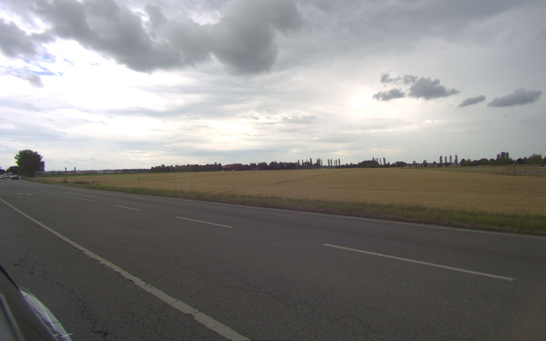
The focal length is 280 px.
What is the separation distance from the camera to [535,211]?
9802 mm

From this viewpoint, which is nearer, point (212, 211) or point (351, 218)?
point (351, 218)

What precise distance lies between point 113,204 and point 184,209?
5078 millimetres

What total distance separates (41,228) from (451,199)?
16181 millimetres

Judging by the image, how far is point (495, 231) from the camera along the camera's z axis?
7208mm

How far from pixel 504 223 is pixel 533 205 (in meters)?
6.09

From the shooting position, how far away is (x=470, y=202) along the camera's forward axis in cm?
1235

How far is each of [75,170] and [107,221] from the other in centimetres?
4584

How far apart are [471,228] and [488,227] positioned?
0.37 m

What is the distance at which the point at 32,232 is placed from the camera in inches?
292

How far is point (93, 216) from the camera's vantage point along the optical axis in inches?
400

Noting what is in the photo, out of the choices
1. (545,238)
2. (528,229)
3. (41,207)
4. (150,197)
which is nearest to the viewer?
(545,238)

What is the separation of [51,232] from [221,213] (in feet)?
17.1

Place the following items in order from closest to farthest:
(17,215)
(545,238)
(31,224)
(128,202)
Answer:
(545,238) → (31,224) → (17,215) → (128,202)

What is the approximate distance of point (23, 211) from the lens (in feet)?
39.6

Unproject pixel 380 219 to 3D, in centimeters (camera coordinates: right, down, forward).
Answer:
(360, 156, 913)

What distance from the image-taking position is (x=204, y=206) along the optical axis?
44.6 feet

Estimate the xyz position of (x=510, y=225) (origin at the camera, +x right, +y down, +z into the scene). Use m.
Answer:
(6.31, 1.42, 7.41)

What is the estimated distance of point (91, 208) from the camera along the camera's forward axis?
12.8 meters

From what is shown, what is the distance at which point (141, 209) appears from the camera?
40.3 feet

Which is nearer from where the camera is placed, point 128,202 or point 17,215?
point 17,215

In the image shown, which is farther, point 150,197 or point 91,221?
point 150,197

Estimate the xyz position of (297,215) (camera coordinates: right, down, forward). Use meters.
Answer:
(1.03, 1.61, 10.21)
